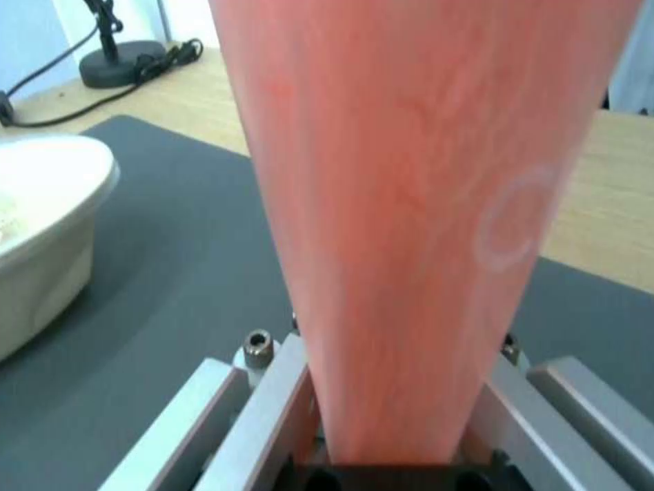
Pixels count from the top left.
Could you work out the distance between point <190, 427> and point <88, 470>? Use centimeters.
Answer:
Around 13.5 cm
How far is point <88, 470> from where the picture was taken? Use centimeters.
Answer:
Around 15.7 cm
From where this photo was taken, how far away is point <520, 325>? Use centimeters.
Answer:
Around 20.1 cm
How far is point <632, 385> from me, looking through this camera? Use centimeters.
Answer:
Around 17.8 cm
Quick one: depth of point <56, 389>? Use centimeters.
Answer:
Around 18.3 cm
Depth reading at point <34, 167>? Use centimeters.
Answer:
Around 24.3 cm
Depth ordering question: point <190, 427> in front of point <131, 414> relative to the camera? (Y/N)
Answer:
Y
